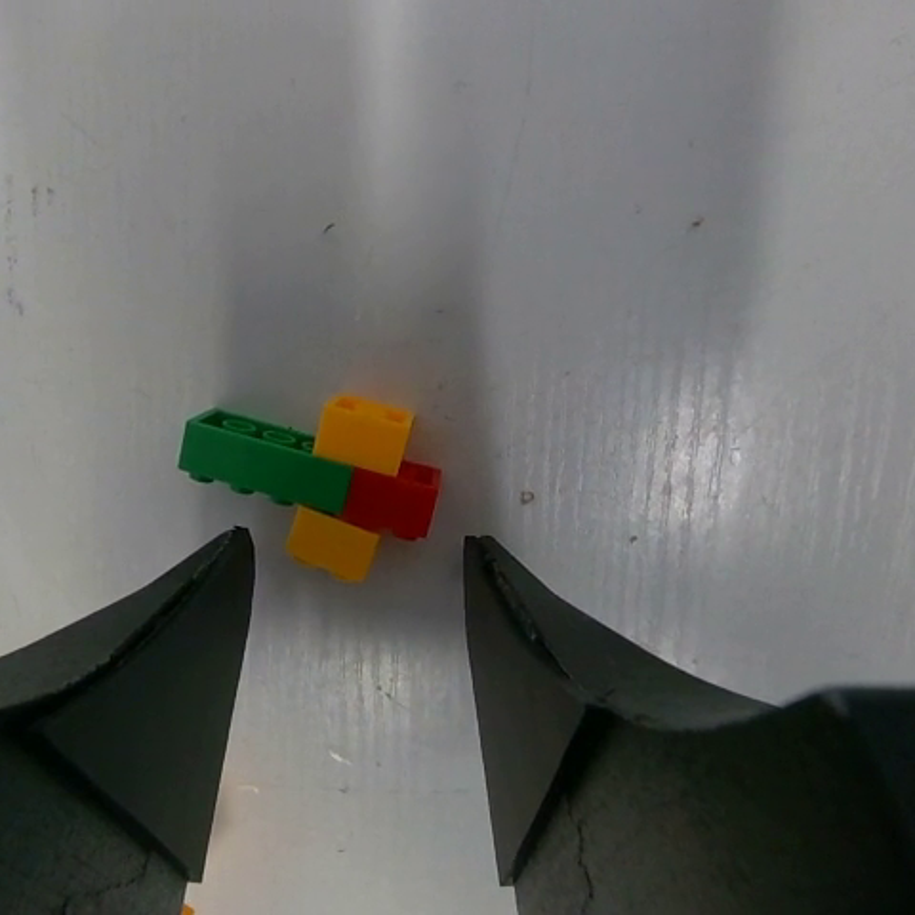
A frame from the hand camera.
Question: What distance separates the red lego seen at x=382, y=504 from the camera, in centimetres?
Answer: About 13.5 cm from the camera.

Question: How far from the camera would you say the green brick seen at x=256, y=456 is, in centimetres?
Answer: The camera is 13.8 cm from the green brick seen at x=256, y=456.

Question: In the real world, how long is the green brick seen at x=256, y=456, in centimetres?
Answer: That's around 3.3 cm.

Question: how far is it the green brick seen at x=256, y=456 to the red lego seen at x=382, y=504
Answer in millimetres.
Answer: It comes to 25 mm.

